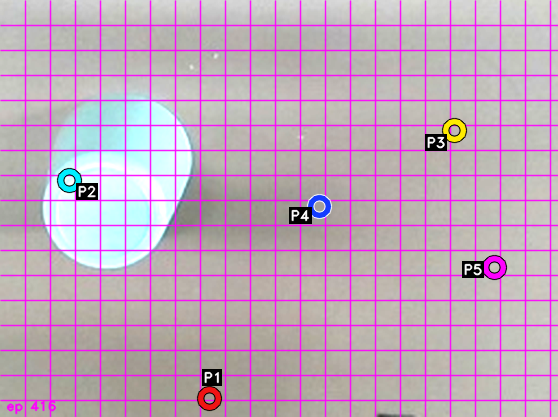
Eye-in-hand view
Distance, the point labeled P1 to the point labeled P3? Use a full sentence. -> The direct distance between the point labeled P1 and the point labeled P3 works out to 213 millimetres.
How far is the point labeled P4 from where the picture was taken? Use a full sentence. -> In camera coordinates, the point labeled P4 has a depth of 471 millimetres.
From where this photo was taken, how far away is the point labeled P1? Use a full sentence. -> The camera is separated from the point labeled P1 by 510 millimetres.
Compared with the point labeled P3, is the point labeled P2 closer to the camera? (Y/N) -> Y.
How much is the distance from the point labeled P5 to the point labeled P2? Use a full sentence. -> The point labeled P2 lies at a distance from the point labeled P5 of about 252 millimetres.
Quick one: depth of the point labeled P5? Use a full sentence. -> The point labeled P5 has a depth from the camera of 493 millimetres.
